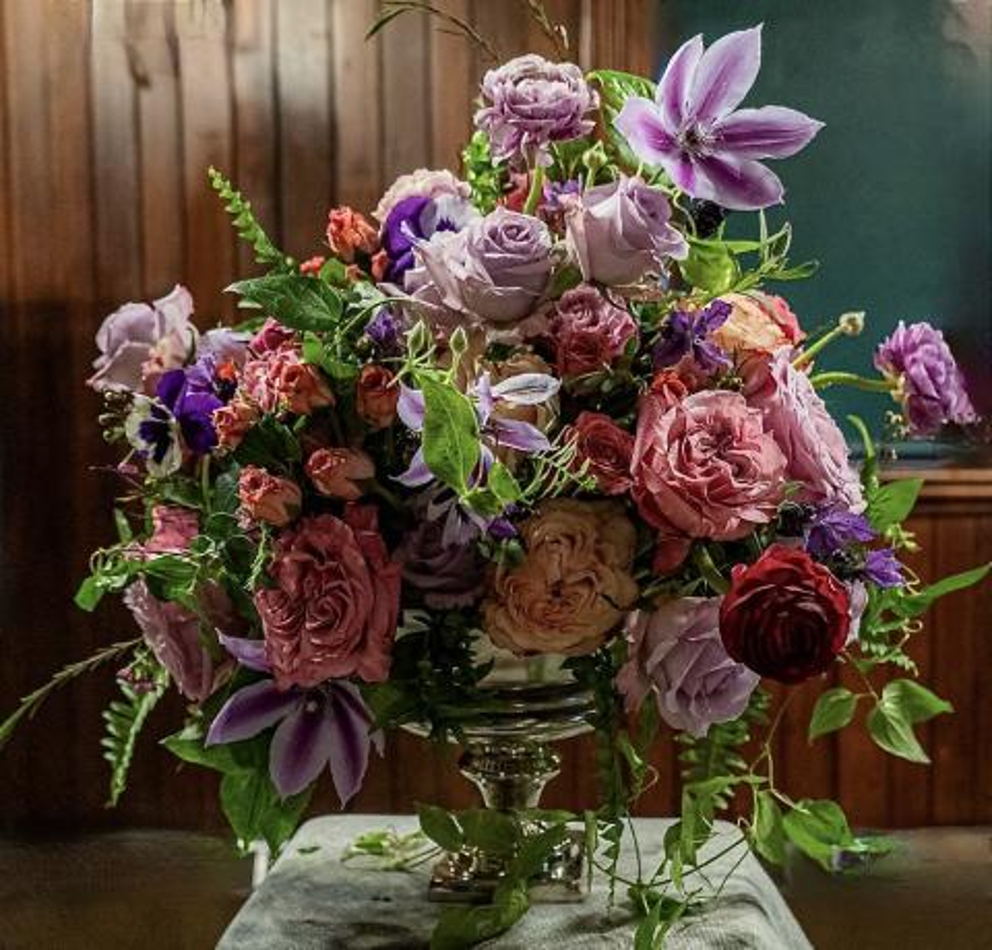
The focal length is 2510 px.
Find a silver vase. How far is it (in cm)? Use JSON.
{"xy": [517, 783], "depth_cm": 184.6}
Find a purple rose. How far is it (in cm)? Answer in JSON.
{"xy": [685, 666], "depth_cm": 165.1}
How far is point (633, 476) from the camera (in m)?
1.65
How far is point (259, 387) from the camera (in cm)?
167.8
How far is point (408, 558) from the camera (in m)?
1.67
